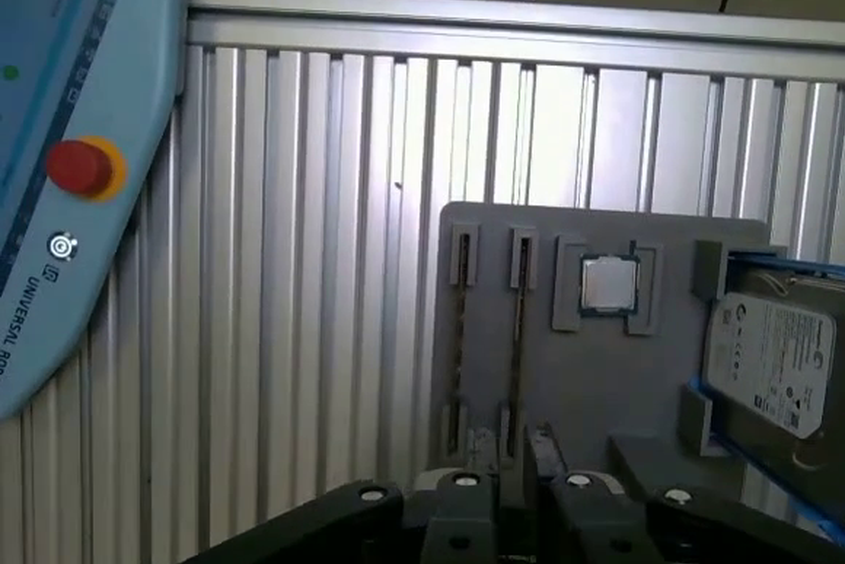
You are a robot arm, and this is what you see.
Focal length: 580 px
- To head to the square silver chip, should the grey plastic holder at <584, 398> move down or up in the image?
1. up 2. down
- 1. up
- In the picture, is the grey plastic holder at <584, 398> further left or further right than the metal hard drive?
1. right 2. left
- 2. left
- is the square silver chip too wide for a gripper opening of 1 centimetre?
1. Yes 2. No
- 1. Yes
- Is the metal hard drive to the left or right of the square silver chip in the image?
1. right 2. left
- 1. right
- Going by the photo, to move the metal hard drive to where the ram is, would you go right or left?
1. right 2. left
- 2. left
